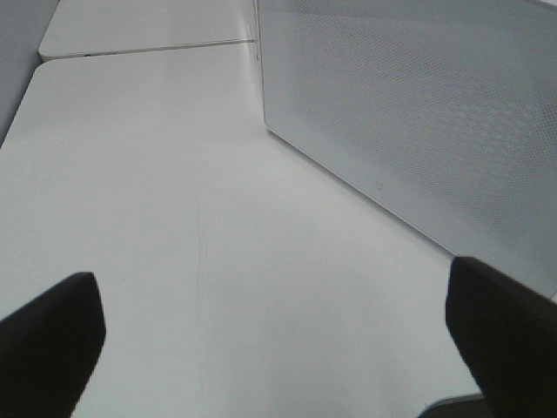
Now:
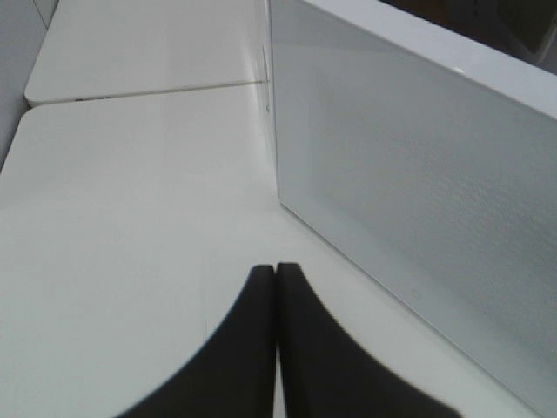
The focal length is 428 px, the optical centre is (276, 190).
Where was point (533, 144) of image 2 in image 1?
[447, 1]
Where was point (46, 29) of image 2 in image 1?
[58, 1]
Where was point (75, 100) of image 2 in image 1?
[84, 55]
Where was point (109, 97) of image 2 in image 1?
[115, 53]
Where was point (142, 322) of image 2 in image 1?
[144, 219]
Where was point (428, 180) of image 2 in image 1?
[379, 62]
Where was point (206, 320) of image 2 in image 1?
[200, 216]
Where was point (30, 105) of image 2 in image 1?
[43, 60]
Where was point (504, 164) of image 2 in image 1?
[429, 27]
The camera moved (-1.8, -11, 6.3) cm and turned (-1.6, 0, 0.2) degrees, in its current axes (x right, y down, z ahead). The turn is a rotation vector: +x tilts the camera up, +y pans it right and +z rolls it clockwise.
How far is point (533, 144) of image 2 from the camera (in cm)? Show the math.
In image 1: (447, 1)
Lens distortion: small
With the camera's turn undone = (447, 1) rotated by (1.6, 0, -0.2) degrees = (449, -14)
Shift in y = -14 - 144 = -158 px
Pixels from centre = -14 - 190 = -204 px
Depth = (focal length * move down - pixels from centre * move ahead) / shift = (428 * (-11) - (-204) * 6.3) / (-158) = (-4708 - (-1285.2)) / (-158) = -3422.8 / (-158) = 21.7 cm
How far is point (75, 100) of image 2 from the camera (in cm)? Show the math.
In image 1: (84, 55)
Lens distortion: small
With the camera's turn undone = (84, 55) rotated by (1.6, 0, -0.2) degrees = (82, 42)
Shift in y = 42 - 100 = -58 px
Pixels from centre = 42 - 190 = -148 px
Depth = (focal length * move down - pixels from centre * move ahead) / shift = (428 * (-11) - (-148) * 6.3) / (-58) = (-4708 - (-932.4)) / (-58) = -3775.6 / (-58) = 65.1 cm
